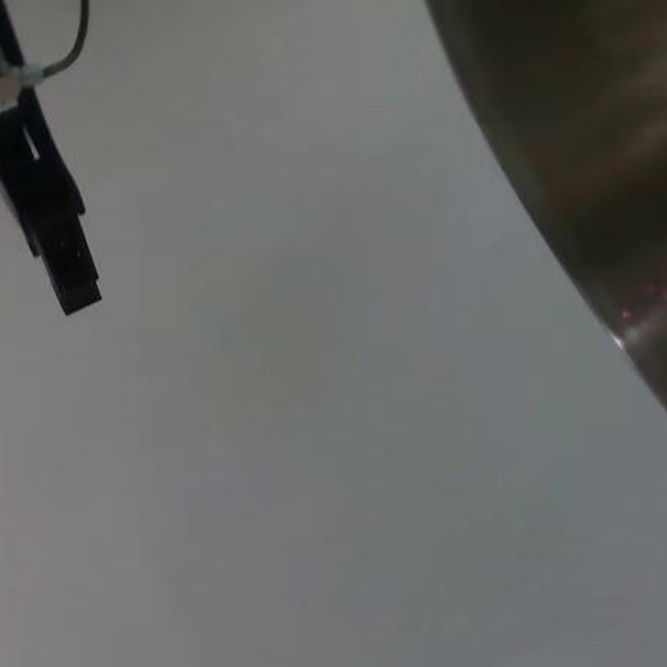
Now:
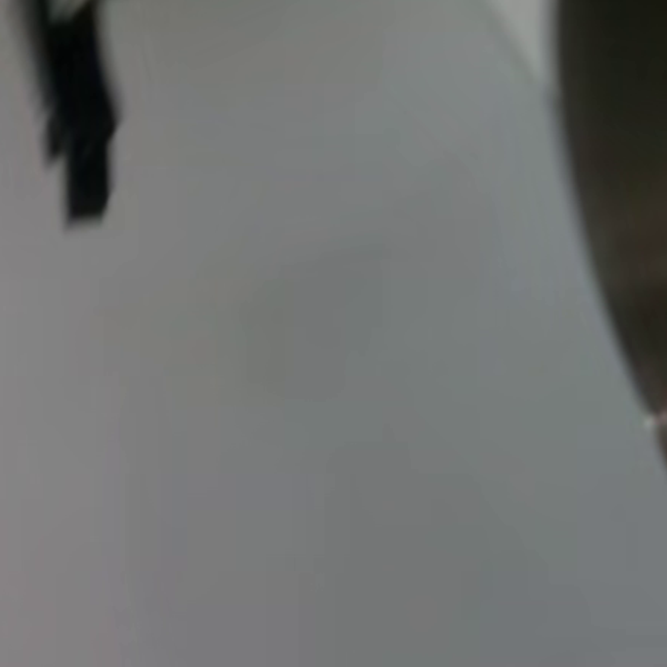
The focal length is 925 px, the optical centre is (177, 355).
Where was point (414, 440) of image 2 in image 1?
[403, 431]
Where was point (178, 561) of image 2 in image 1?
[203, 616]
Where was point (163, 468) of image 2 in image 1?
[162, 528]
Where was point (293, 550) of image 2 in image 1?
[314, 574]
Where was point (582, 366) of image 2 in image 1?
[546, 312]
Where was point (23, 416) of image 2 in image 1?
[10, 515]
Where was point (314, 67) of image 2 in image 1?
[196, 97]
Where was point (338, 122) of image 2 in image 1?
[235, 143]
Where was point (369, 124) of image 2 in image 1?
[265, 136]
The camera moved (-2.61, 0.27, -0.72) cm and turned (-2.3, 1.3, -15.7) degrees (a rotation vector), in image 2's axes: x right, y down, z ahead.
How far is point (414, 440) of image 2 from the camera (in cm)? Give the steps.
Same point in image 1: (403, 431)
Lens distortion: small
Without the rotation = (403, 431) rotated by (2.3, -1.3, 15.7) degrees = (357, 449)
Parallax in x = 357 − 414 = -57 px
Pixels from centre = 357 − 177 = 180 px
Depth = (focal length × move right − pixels from centre × move ahead) ÷ parallax = (925 × (-2.61) − 180 × (-0.72)) ÷ (-57) = (-2414.25 − (-129.6)) ÷ (-57) = -2284.65 ÷ (-57) = 40.1 cm
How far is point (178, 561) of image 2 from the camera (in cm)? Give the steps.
Same point in image 1: (203, 616)
Lens distortion: small
Without the rotation = (203, 616) rotated by (2.3, -1.3, 15.7) degrees = (116, 571)
Parallax in x = 116 − 178 = -62 px
Pixels from centre = 116 − 177 = -61 px
Depth = (focal length × move right − pixels from centre × move ahead) ÷ parallax = (925 × (-2.61) − (-61) × (-0.72)) ÷ (-62) = (-2414.25 − 43.92) ÷ (-62) = -2458.17 ÷ (-62) = 39.6 cm
